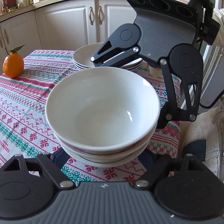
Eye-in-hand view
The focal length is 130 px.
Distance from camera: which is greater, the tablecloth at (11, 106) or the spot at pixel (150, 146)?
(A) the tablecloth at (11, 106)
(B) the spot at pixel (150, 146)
A
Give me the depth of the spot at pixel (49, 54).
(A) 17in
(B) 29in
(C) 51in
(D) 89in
A
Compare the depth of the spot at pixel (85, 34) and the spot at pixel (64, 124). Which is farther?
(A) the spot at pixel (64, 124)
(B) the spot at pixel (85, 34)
B
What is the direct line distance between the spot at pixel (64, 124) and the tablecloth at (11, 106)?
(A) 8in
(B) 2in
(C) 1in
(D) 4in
A
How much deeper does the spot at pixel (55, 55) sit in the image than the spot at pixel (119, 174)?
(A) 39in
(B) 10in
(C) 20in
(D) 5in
B
